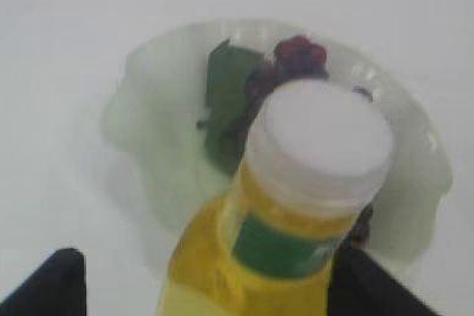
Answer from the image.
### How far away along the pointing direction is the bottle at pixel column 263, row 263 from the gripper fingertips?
approximately 0.069 meters

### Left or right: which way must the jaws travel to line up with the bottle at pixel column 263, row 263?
right

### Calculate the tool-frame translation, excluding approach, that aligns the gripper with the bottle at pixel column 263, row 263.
right by 0.020 meters, then down by 0.039 meters

